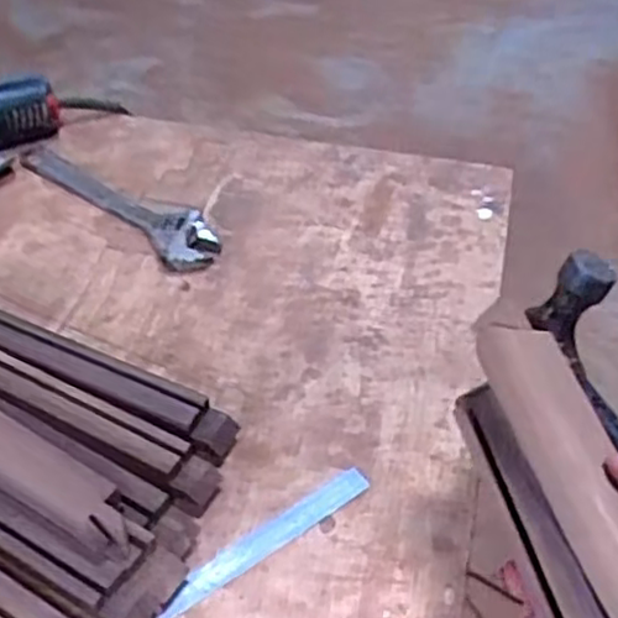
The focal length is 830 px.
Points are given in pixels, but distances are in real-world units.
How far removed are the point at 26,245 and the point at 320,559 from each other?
385mm

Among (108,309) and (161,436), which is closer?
(161,436)

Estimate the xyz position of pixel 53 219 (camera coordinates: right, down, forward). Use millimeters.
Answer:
(-226, -78, 739)

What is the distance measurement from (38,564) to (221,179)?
41.3cm

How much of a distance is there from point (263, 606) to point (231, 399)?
16.3cm

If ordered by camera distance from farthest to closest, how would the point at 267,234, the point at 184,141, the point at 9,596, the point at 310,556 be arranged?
the point at 184,141 → the point at 267,234 → the point at 310,556 → the point at 9,596

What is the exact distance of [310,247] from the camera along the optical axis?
28.62 inches

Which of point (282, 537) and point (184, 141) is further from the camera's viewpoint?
point (184, 141)

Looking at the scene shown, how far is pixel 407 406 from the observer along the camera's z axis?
0.609m

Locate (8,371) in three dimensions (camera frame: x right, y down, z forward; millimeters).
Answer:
(-213, 44, 577)

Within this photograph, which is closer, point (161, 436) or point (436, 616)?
point (436, 616)

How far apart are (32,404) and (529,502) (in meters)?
0.335

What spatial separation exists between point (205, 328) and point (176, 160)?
0.209 meters

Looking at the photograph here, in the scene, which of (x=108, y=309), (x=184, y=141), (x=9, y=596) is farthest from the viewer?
(x=184, y=141)

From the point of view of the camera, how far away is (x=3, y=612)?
0.457 m

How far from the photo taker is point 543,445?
0.416 m

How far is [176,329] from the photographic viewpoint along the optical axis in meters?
0.653

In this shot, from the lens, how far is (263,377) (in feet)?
2.049

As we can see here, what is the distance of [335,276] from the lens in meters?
0.701

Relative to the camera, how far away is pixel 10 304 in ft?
2.188

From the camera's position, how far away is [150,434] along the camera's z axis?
1.794 feet

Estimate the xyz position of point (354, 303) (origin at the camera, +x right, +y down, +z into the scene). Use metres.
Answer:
(0.036, -0.003, 0.682)

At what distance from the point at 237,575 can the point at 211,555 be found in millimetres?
23
